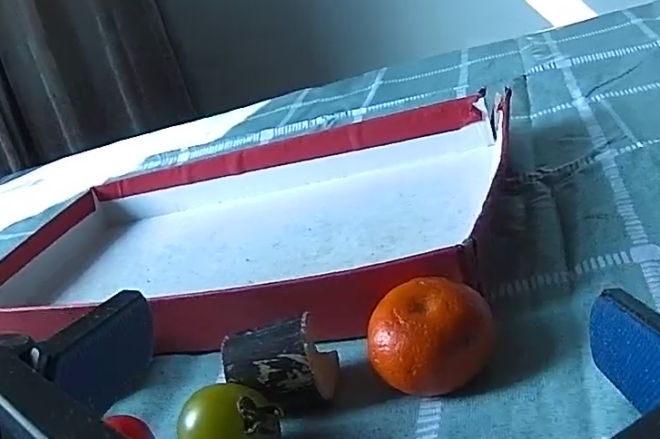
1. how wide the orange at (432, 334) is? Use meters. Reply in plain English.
The orange at (432, 334) is approximately 0.042 m in width.
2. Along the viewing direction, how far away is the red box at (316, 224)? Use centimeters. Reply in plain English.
The red box at (316, 224) appears at a camera distance of 39.4 cm.
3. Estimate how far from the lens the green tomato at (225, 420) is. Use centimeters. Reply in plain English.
From the viewpoint of this photo, the green tomato at (225, 420) is 20.0 cm away.
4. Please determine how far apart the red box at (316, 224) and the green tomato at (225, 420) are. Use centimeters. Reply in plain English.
Measured point to point, the red box at (316, 224) and the green tomato at (225, 420) are 19.9 cm apart.
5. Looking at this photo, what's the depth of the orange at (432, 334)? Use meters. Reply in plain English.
The range from the camera to the orange at (432, 334) is 0.217 m.
